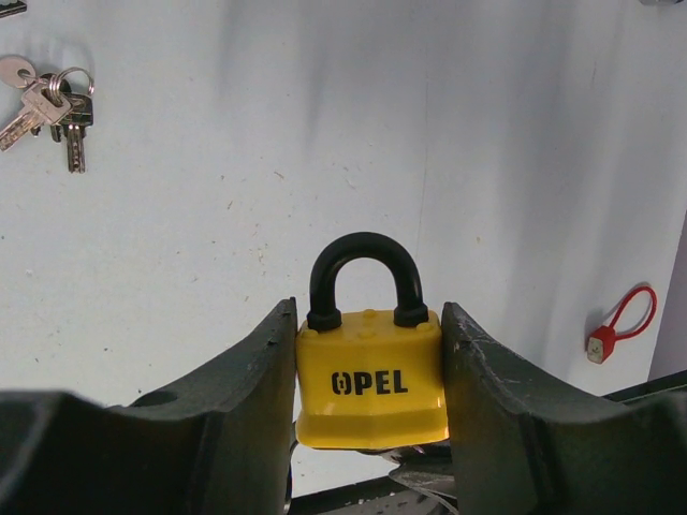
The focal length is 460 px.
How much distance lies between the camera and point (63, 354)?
26.9 centimetres

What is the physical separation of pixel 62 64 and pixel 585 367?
0.553 metres

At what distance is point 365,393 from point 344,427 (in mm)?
13

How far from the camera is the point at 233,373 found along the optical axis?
92mm

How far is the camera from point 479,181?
0.387 m

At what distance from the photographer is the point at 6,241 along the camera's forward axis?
0.248 metres

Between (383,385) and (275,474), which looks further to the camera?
(383,385)

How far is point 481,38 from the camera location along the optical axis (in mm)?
360

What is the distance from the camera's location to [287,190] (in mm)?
311

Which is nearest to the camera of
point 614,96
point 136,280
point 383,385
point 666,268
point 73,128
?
point 383,385

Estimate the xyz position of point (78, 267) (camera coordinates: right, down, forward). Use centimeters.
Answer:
(-14.5, 0.6, 26.5)

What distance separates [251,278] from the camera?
1.021 feet

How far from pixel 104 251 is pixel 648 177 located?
0.550 metres

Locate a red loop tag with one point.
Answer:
(626,320)

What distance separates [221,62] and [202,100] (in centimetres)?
2.5

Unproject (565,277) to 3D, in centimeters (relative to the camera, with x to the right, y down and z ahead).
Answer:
(23.3, 2.1, 46.7)

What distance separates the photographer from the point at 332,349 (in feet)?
0.428

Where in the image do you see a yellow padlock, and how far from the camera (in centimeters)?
(370, 376), 13.1 centimeters

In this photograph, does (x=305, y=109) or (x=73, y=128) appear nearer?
(x=73, y=128)
